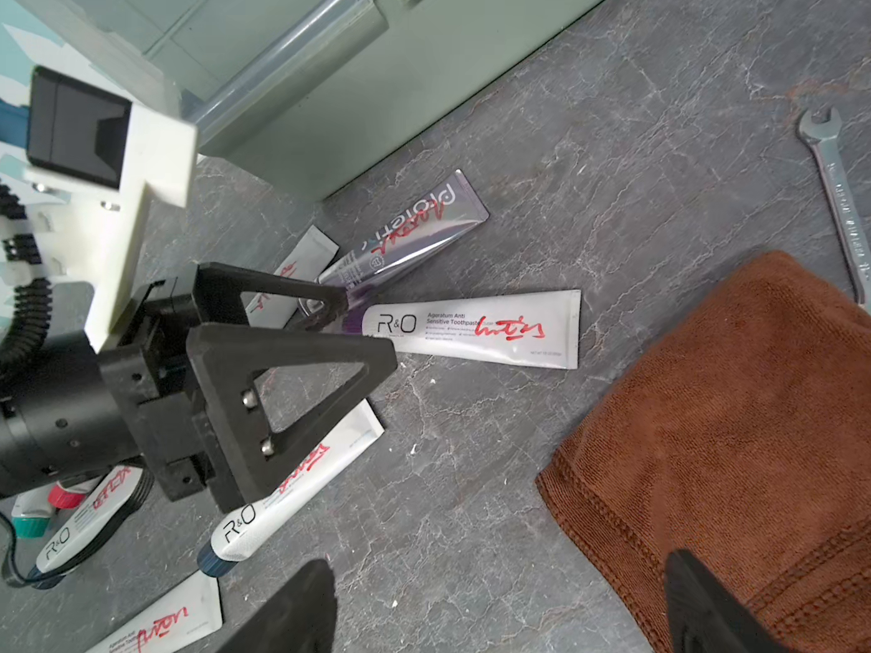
Where, right or left, would the white toothpaste tube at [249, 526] be in a top-bottom flipped copy of the picture?
Options: right | left
-> left
If the frame stays fixed, which way must the picture move to put the white toothpaste tube in the centre, left or right?
Options: right | left
-> right
